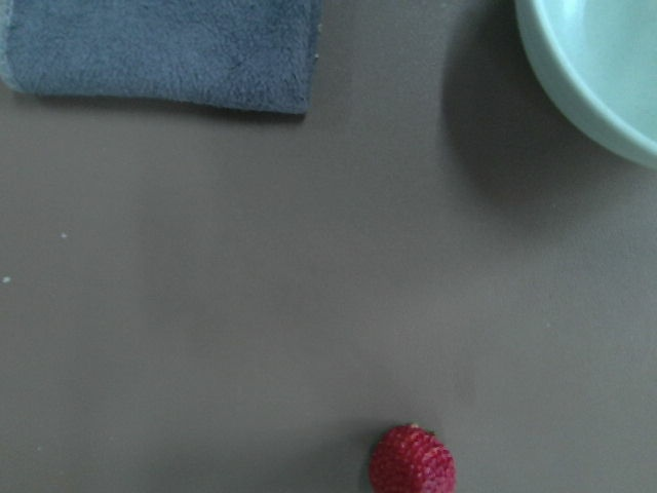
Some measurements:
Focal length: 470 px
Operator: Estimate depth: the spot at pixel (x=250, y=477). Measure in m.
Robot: Roughly 0.195 m
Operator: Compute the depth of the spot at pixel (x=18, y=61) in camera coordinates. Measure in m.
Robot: Roughly 0.182 m
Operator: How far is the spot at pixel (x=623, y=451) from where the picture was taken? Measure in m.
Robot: Roughly 0.186 m
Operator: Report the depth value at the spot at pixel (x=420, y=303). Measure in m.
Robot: Roughly 0.189 m
